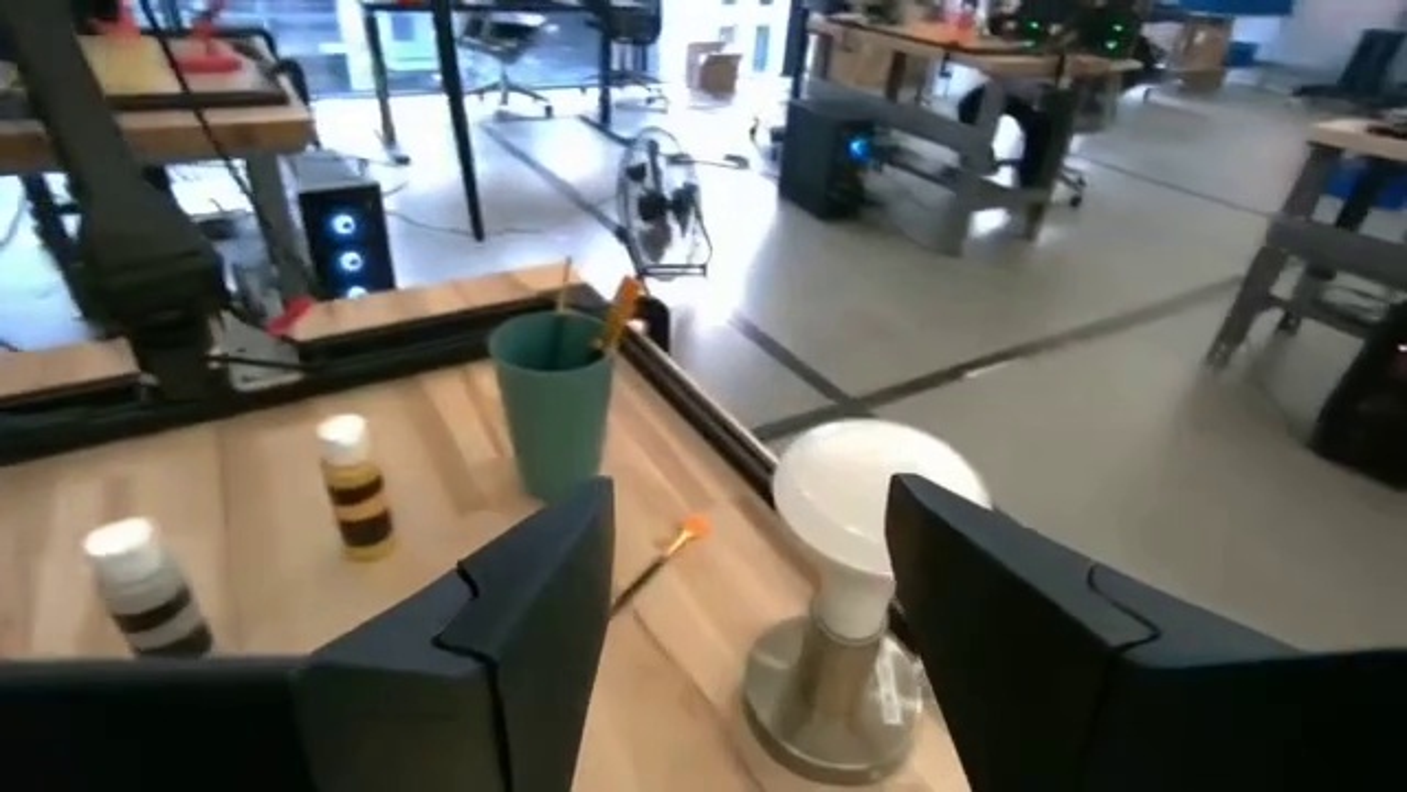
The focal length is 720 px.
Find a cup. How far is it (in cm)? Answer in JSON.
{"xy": [544, 392], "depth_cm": 46.8}
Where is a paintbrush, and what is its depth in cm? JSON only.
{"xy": [695, 529], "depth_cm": 51.7}
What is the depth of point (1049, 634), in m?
0.067
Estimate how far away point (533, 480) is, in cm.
52.5
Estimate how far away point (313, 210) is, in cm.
217.9
